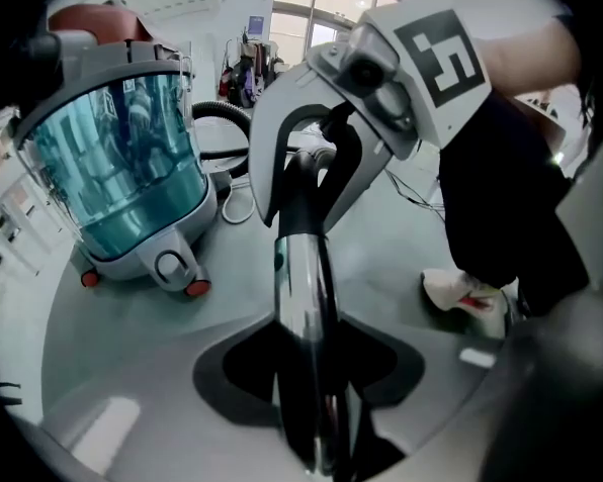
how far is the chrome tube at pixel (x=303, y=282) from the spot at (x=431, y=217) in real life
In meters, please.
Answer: 0.678 meters
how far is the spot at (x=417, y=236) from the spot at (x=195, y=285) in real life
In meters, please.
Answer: 0.591 meters
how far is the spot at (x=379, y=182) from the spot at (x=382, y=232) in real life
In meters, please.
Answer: 0.342 meters
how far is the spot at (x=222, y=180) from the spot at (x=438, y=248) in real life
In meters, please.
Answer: 0.687 meters
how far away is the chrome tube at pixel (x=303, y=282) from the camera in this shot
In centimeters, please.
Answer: 10.3 centimeters
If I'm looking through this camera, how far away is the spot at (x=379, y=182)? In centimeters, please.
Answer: 62.1 centimeters
